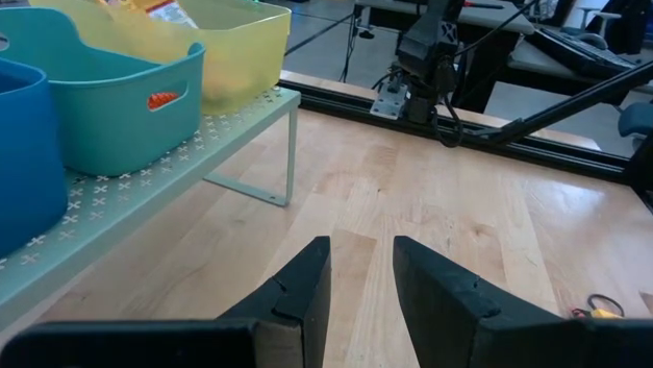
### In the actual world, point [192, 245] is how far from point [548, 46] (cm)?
That's roughly 106.8 centimetres.

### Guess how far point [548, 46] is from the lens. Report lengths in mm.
It's about 937 millimetres away.

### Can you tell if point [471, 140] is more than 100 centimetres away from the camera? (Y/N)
N

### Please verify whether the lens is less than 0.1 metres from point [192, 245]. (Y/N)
N

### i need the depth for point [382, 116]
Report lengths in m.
The camera is 0.594 metres from point [382, 116].

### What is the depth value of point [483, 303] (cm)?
Depth: 6.2 centimetres.

